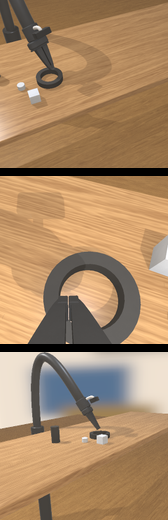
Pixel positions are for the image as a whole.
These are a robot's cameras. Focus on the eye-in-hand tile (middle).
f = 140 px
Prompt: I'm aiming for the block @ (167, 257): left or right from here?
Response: Right, as far as I can tell.

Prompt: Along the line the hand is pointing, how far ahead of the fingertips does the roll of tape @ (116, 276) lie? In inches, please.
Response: 1.1 in in the pointing direction.

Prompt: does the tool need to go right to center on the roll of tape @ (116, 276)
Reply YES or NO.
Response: YES

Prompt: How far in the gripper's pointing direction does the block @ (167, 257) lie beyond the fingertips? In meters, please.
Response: Something like 0.025 m.

